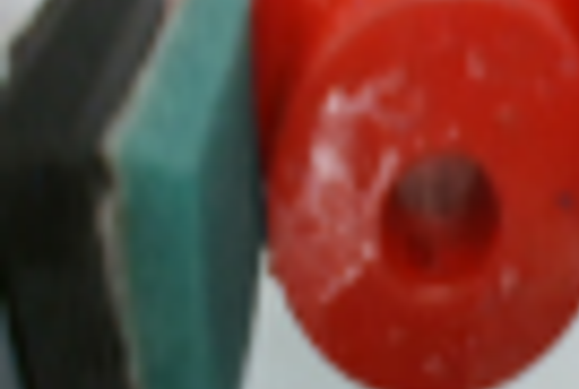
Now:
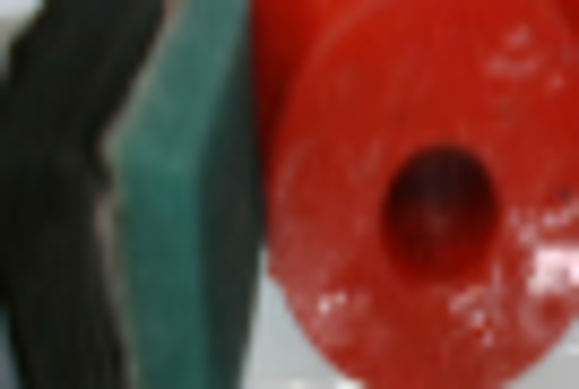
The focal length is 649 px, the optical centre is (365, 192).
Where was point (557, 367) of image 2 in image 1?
out of view
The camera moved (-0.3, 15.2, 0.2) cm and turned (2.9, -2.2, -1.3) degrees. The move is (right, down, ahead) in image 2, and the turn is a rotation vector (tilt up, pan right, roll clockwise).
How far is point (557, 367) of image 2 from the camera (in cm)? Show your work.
Match in image 1: out of view, so can't triangulate
Depth ≈ 31.1 cm
